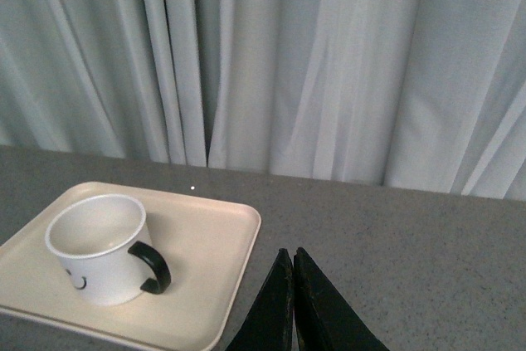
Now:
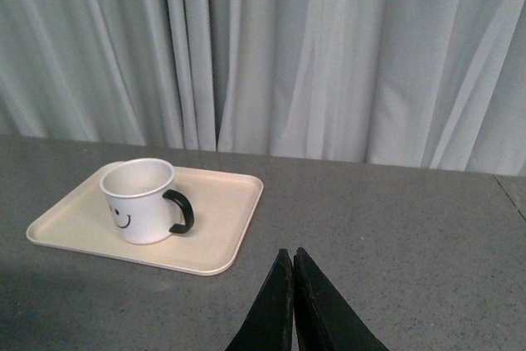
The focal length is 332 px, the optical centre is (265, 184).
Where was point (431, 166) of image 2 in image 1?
[462, 192]
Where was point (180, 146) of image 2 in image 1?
[164, 160]
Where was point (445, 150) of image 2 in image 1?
[483, 175]
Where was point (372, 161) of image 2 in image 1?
[392, 184]
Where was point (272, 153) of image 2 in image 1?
[272, 172]
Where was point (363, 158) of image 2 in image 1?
[381, 180]
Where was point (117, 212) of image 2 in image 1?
[69, 273]
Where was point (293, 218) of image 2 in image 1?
hidden
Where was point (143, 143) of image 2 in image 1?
[122, 155]
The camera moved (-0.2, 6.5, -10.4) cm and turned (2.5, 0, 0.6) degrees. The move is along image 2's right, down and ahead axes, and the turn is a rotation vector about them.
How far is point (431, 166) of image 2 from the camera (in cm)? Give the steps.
In image 1: (462, 192)
Lens distortion: small
Without the rotation = (462, 192) rotated by (-2.5, 0, -0.6) degrees = (463, 204)
Disparity in y = 204 - 166 = 38 px
Pixels from centre = 204 - 184 = 20 px
Depth = (focal length · move down - pixels from centre · move ahead) / disparity = (332 · 6.5 - 20 · (-10.4)) / 38 = (2158 - (-208)) / 38 = 2366 / 38 = 62.3 cm
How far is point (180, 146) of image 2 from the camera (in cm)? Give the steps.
In image 1: (164, 160)
Lens distortion: small
Without the rotation = (164, 160) rotated by (-2.5, 0, -0.6) degrees = (164, 176)
Disparity in y = 176 - 146 = 30 px
Pixels from centre = 176 - 184 = -8 px
Depth = (focal length · move down - pixels from centre · move ahead) / disparity = (332 · 6.5 - (-8) · (-10.4)) / 30 = (2158 - 83.2) / 30 = 2074.8 / 30 = 69.2 cm
